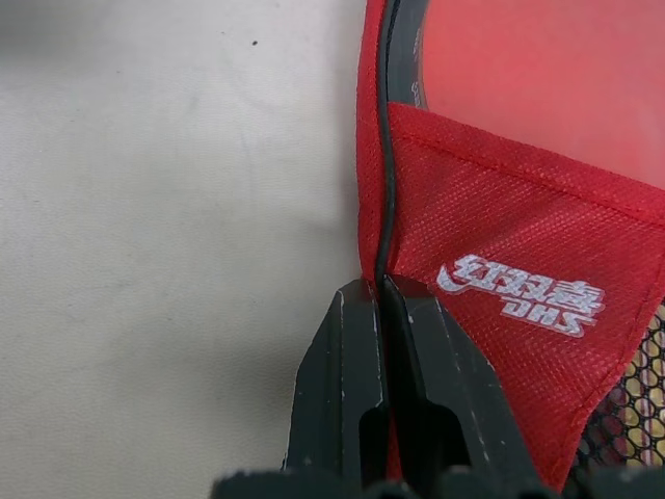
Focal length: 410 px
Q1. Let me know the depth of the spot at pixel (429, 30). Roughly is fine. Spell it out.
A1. four inches

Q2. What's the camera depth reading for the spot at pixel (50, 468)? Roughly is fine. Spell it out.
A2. three inches

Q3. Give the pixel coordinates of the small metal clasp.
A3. not in the image

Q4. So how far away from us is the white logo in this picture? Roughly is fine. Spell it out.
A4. four inches

